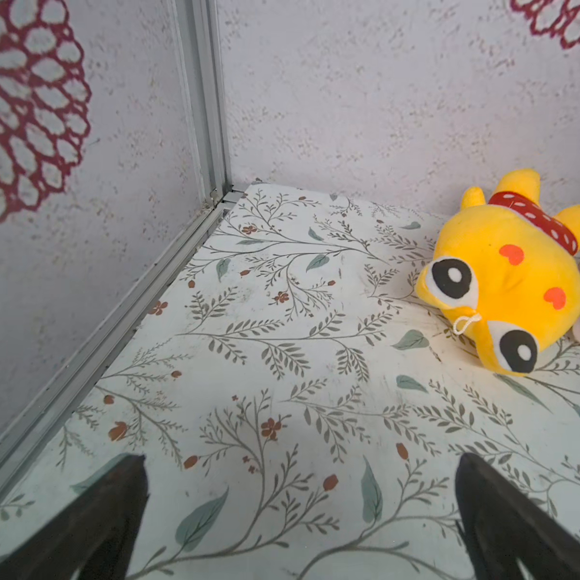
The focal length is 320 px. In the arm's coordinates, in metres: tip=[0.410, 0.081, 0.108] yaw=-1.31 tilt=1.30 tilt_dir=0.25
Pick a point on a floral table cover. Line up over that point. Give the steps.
Floral table cover: at (301, 399)
Going straight down, the gripper lands at: (312, 553)
Error right in the picture ≈ -0.008 m
Error up in the picture ≈ 0.081 m
Picture right, in the arm's axes = (cos(yaw), sin(yaw)) = (cos(-1.31), sin(-1.31)) = (0.258, -0.966)
Picture up, in the arm's axes = (-sin(yaw), cos(yaw)) = (0.966, 0.258)
Move = error right × picture right + error up × picture up = -0.008 × (0.258, -0.966) + 0.081 × (0.966, 0.258) = (0.076, 0.029) m
New position = tip + move = (0.410, 0.081) + (0.076, 0.029) = (0.486, 0.110) m
Length of the move = √(0.076² + 0.029²) = 0.081 m
Lined up before the move (within 0.02 m)? 0.081 ≥ 0.02, so no
